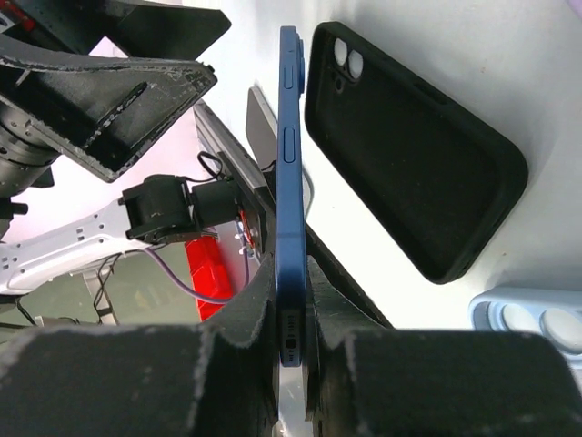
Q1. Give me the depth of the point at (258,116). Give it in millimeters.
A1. 357 mm

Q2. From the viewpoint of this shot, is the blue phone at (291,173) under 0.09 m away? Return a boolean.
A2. false

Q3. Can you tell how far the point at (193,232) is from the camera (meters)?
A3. 0.473 m

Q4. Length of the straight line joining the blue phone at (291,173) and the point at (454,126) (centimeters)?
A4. 7.3 cm

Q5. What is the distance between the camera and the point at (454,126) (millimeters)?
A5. 140 mm

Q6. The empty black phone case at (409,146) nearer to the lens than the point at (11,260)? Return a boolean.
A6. true

